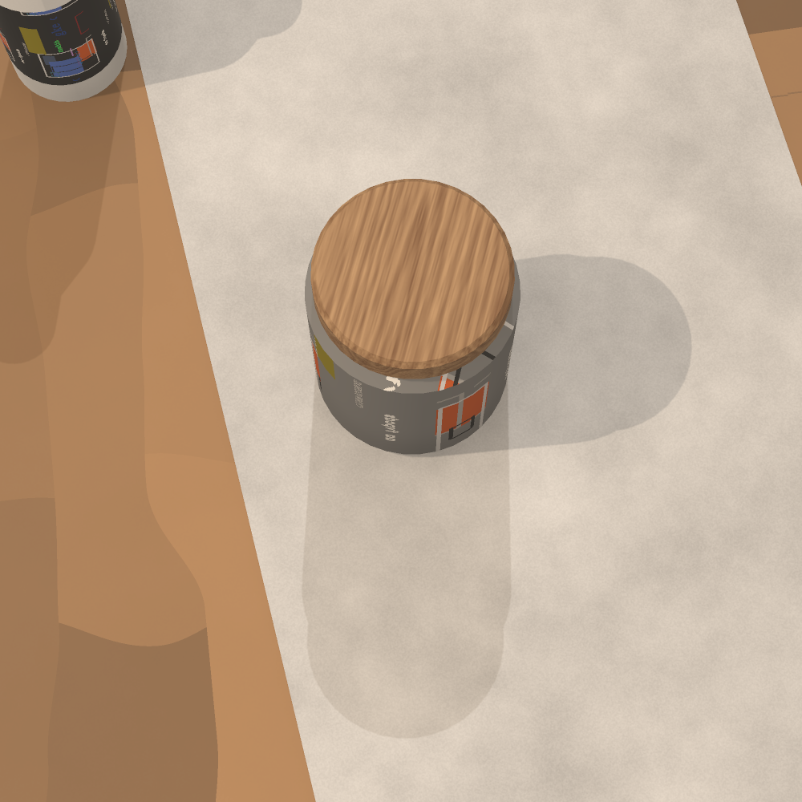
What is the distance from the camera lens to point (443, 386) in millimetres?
630

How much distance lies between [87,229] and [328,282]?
0.531 feet

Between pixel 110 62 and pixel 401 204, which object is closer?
pixel 401 204

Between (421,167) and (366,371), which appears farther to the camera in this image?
(421,167)

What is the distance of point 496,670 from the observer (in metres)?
0.686

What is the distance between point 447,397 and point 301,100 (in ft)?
0.594

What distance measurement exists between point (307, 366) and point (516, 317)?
0.116 meters

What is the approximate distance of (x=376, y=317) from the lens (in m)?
0.618

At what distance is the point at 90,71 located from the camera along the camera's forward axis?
74.1cm

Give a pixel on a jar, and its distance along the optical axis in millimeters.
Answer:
[412,314], 618 millimeters

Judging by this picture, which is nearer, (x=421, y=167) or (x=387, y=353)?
(x=387, y=353)

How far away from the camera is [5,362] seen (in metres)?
0.724

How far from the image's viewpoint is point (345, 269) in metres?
0.623

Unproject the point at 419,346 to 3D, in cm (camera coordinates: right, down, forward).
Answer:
(0.6, -1.9, 61.4)

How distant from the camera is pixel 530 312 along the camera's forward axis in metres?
0.730

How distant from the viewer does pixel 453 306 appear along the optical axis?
61.9 centimetres

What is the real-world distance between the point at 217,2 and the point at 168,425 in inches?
7.47

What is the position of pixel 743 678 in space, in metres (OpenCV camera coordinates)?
(0.131, 0.106, 0.685)
